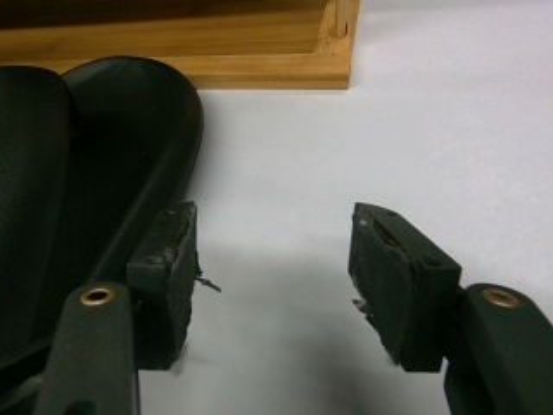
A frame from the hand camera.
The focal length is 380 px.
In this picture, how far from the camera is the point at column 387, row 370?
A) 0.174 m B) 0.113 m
B
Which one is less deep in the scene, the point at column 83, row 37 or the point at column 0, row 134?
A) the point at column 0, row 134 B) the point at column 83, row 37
A
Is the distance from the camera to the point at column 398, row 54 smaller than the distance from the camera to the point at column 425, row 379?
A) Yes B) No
B
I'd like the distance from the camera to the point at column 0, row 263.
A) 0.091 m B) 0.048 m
A
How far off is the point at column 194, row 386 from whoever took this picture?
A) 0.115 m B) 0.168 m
A
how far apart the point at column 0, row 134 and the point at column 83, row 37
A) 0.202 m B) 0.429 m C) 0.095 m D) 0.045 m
A
